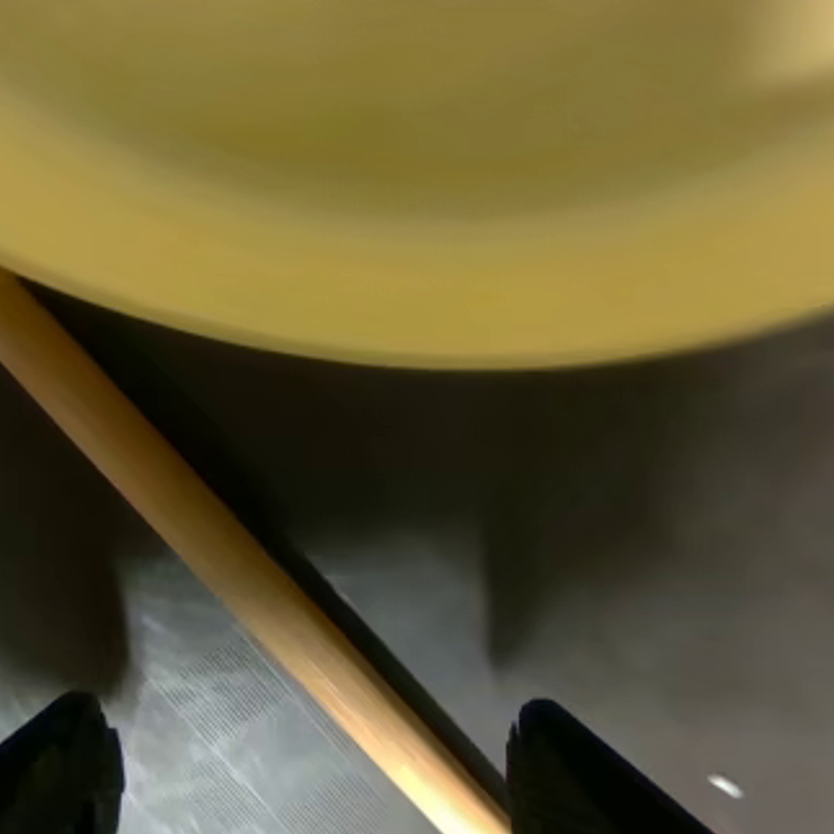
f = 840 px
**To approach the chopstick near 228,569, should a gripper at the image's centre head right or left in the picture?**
Left

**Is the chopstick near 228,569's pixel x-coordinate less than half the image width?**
Yes

